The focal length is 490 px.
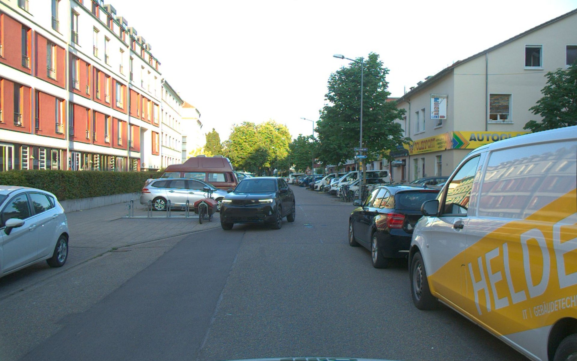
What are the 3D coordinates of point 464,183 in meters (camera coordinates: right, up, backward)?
(1.72, -0.06, -4.89)

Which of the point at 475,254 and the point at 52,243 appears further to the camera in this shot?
the point at 52,243

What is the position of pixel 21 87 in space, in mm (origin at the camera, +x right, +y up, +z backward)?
(-16633, 5250, -29727)

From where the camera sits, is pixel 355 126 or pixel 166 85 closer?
pixel 355 126

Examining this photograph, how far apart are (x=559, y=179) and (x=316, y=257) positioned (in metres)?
6.54

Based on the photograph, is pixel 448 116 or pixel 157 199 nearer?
pixel 157 199

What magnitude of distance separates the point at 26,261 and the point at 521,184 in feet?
23.9

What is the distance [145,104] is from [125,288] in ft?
174

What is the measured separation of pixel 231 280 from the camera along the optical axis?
7.35m

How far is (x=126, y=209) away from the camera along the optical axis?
22.5m

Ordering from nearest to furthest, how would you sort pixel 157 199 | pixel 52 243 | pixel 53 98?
pixel 52 243
pixel 157 199
pixel 53 98

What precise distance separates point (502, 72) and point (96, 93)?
1261 inches

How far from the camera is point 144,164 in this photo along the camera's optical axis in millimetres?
58715

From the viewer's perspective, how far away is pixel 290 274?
7.74 metres

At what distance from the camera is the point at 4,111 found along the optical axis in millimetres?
27654

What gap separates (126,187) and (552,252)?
89.1ft

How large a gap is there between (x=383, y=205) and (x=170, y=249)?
525cm

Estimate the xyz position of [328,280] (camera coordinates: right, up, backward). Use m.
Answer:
(0.54, -1.49, -7.42)

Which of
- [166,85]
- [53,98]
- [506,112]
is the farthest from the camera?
[166,85]

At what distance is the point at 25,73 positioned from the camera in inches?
1181

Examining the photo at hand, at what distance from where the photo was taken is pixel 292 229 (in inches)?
564

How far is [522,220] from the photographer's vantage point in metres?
3.59

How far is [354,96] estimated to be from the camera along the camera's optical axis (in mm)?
32301
